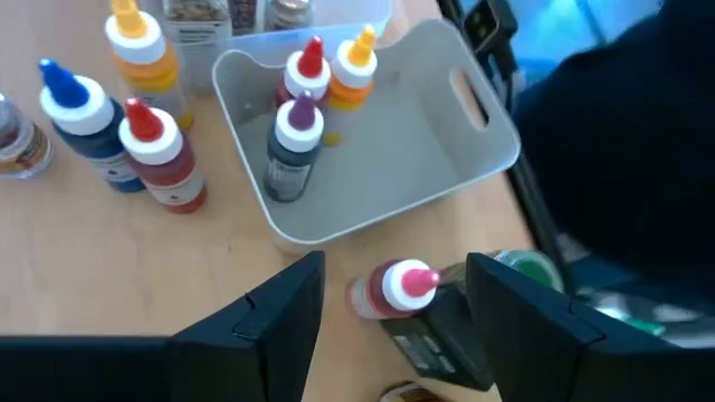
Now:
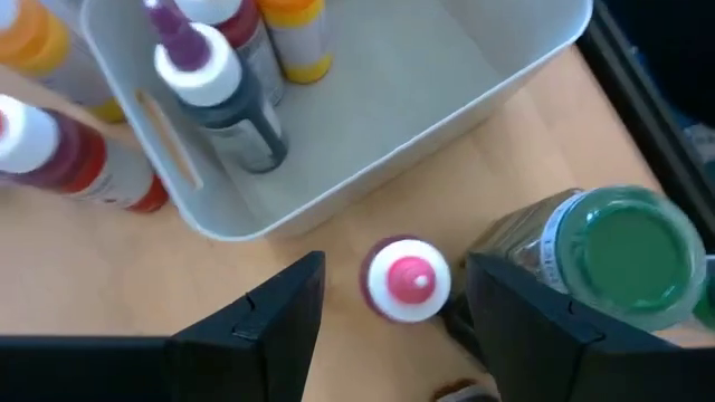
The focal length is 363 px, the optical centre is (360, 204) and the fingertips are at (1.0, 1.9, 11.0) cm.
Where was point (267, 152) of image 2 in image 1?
[300, 188]
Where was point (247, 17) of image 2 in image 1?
[324, 99]
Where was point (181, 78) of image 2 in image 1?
[290, 132]
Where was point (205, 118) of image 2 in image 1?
[285, 158]
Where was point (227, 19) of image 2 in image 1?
[318, 100]
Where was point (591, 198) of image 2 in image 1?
[514, 253]
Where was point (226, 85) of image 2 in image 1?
[312, 143]
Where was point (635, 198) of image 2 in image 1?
[534, 256]
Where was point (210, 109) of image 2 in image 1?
[292, 153]
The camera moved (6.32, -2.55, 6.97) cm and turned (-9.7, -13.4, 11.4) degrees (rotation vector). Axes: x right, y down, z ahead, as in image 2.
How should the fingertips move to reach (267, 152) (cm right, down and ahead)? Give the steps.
Same point in image 1: (300, 188)
Lens distortion: small
Without the rotation = (300, 188) rotated by (9.7, 13.4, -11.4) degrees = (377, 130)
Parallax in x = 377 - 267 = 110 px
Pixels from centre = 377 - 360 = 17 px
Depth = (focal length * move right - pixels from centre * move ahead) / parallax = (363 * 6.32 - 17 * 6.97) / 110 = (2294.16 - 118.49) / 110 = 2175.67 / 110 = 19.8 cm
Right of the camera = (x - centre x) * depth / focal length = (267 - 360) * 19.8 / 363 = -5.1 cm
Down from the camera = (y - centre y) * depth / focal length = (152 - 204) * 19.8 / 363 = -2.8 cm
From the fingertips = (right, down, depth) - fingertips = (-5.1, -2.8, 19.8) - (1.0, 1.9, 11.0) = (-6.1, -4.7, 8.8) cm
Between the fingers? no
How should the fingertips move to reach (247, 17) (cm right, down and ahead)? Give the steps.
Same point in image 1: (324, 99)
Lens distortion: small
Without the rotation = (324, 99) rotated by (9.7, 13.4, -11.4) degrees = (382, 30)
Parallax in x = 382 - 247 = 135 px
Pixels from centre = 382 - 360 = 22 px
Depth = (focal length * move right - pixels from centre * move ahead) / parallax = (363 * 6.32 - 22 * 6.97) / 135 = (2294.16 - 153.34) / 135 = 2140.82 / 135 = 15.9 cm
Right of the camera = (x - centre x) * depth / focal length = (247 - 360) * 15.9 / 363 = -4.9 cm
Down from the camera = (y - centre y) * depth / focal length = (17 - 204) * 15.9 / 363 = -8.2 cm
From the fingertips = (right, down, depth) - fingertips = (-4.9, -8.2, 15.9) - (1.0, 1.9, 11.0) = (-5.9, -10.1, 4.9) cm
Between the fingers? no
